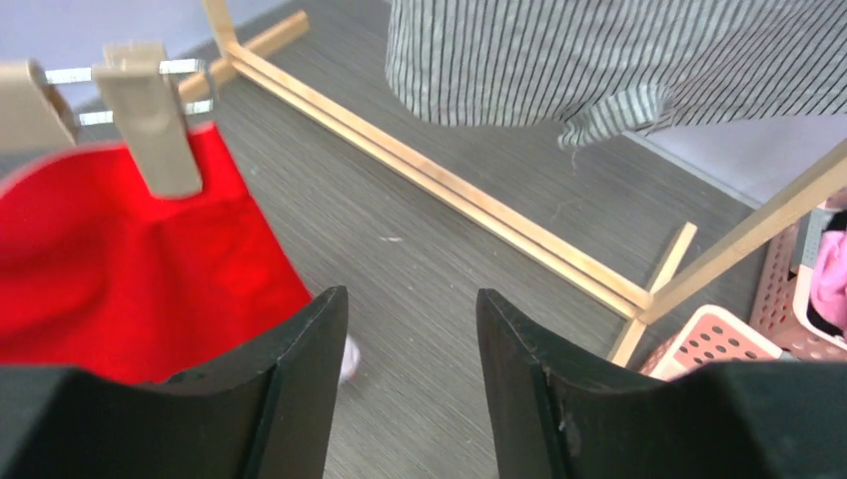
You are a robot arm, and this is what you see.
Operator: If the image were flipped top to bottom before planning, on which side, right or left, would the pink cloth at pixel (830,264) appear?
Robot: right
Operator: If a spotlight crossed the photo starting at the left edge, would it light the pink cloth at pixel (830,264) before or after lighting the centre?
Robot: after
